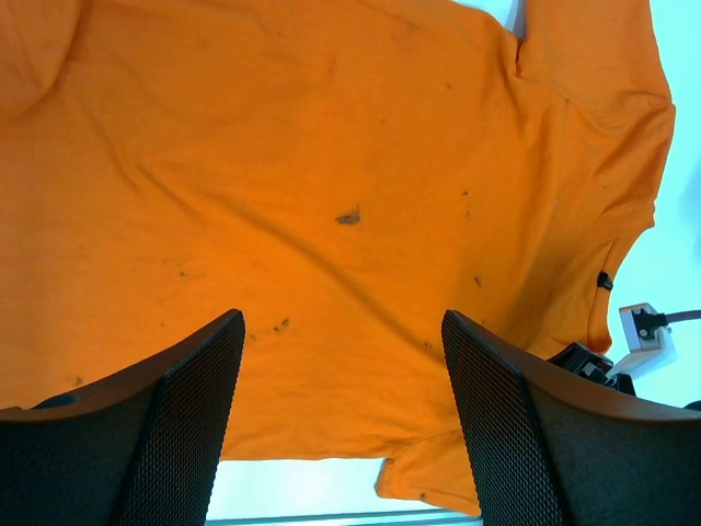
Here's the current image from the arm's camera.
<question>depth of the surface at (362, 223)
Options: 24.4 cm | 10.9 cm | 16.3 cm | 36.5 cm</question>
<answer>36.5 cm</answer>
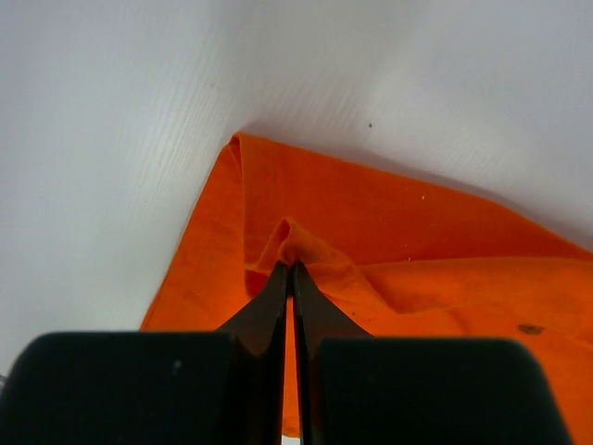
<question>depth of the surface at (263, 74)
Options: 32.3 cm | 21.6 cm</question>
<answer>21.6 cm</answer>
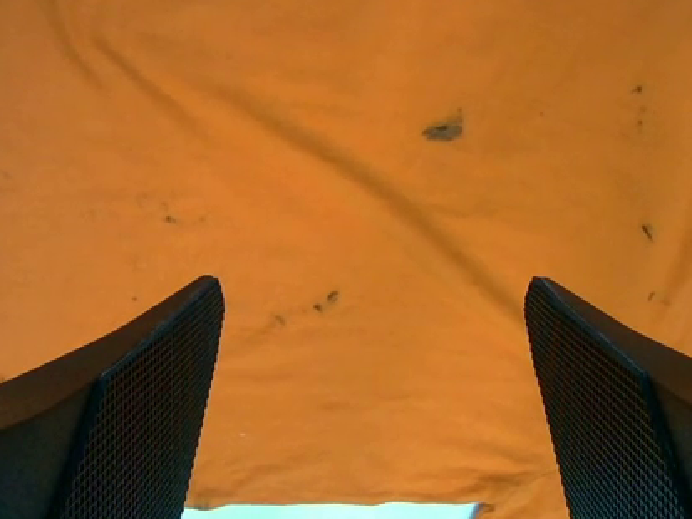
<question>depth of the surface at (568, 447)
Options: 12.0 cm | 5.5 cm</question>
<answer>12.0 cm</answer>
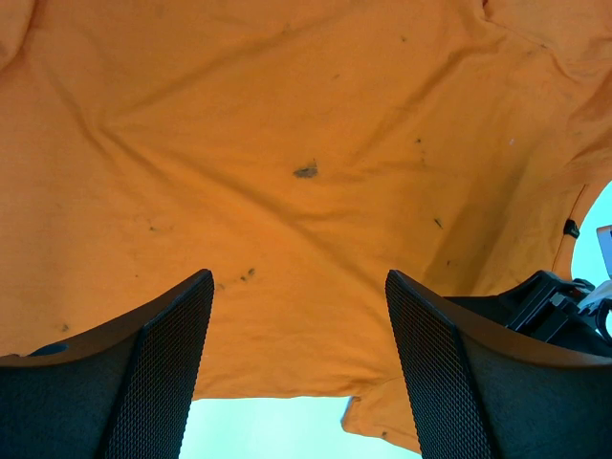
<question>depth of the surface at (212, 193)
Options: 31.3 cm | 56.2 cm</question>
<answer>31.3 cm</answer>
